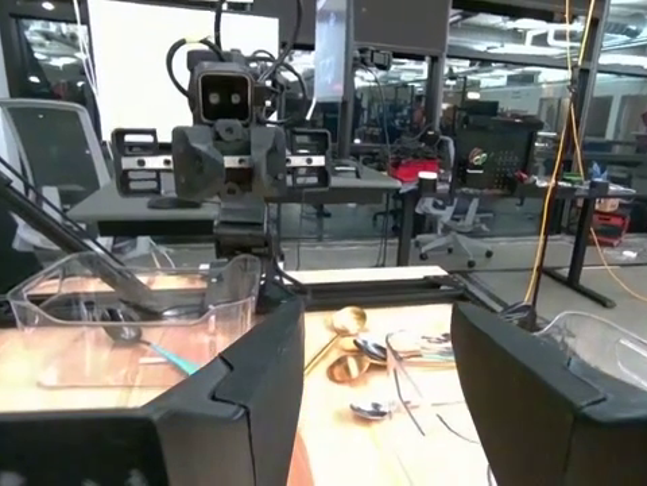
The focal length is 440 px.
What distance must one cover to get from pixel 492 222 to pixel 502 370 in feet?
13.007

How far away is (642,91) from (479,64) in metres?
1.898

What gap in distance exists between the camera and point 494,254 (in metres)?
3.642

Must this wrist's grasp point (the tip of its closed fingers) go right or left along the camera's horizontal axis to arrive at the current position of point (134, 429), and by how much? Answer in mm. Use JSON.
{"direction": "left", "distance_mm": 31}

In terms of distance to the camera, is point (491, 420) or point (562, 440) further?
point (491, 420)

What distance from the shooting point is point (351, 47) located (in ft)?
3.468

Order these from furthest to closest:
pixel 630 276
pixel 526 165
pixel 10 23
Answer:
pixel 630 276 > pixel 10 23 > pixel 526 165

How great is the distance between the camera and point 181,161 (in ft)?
1.179

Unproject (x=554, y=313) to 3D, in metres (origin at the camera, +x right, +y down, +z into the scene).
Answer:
(1.486, 0.454, 2.708)

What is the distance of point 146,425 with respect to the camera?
0.034m

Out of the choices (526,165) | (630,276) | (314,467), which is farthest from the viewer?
(630,276)

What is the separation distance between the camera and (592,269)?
3.518 m

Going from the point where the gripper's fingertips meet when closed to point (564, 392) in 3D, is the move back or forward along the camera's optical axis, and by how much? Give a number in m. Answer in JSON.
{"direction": "back", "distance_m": 0.047}

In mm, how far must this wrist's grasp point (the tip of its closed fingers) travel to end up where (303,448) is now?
354

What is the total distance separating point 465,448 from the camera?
0.415m

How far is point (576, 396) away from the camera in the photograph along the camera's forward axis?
2.37 inches

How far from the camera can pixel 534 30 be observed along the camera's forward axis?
3.492 meters

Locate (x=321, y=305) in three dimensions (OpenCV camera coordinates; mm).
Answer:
(-2, 101, 706)

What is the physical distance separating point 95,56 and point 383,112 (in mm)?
2022

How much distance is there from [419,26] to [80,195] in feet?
8.860

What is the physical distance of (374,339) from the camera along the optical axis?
0.611 m

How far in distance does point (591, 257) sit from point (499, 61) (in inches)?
73.68

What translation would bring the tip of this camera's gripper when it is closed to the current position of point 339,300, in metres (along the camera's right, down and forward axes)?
(0.010, 0.076, 0.609)

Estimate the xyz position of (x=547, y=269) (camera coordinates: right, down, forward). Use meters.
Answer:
(1.814, 0.211, 3.409)

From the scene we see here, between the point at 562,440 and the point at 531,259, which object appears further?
the point at 531,259

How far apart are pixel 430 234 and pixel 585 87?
1.863 meters

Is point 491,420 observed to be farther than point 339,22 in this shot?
No
